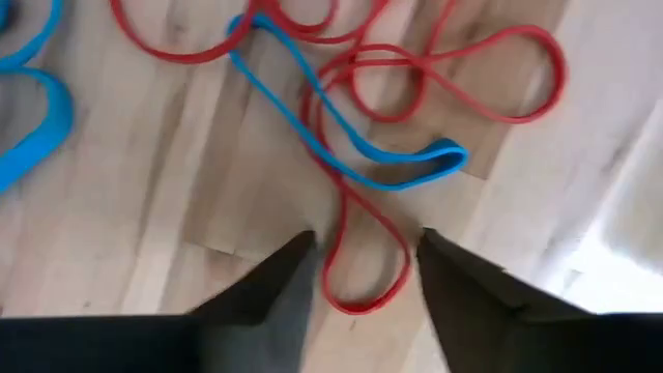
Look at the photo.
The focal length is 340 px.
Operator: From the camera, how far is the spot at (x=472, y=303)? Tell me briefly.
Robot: Depth: 2.8 inches.
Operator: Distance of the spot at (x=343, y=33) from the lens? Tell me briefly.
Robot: Roughly 3.3 inches.
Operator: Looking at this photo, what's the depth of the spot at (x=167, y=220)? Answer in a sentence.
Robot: I'd say 3.6 inches.
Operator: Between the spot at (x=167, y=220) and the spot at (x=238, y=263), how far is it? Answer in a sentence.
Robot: They're about 0.9 inches apart.
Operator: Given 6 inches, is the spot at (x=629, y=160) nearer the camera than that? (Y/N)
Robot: Y.
